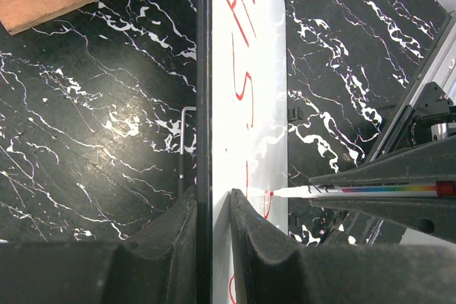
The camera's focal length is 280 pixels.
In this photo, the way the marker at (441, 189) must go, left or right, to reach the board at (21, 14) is left.
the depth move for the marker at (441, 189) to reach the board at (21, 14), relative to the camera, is farther
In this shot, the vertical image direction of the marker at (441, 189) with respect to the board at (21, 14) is down.
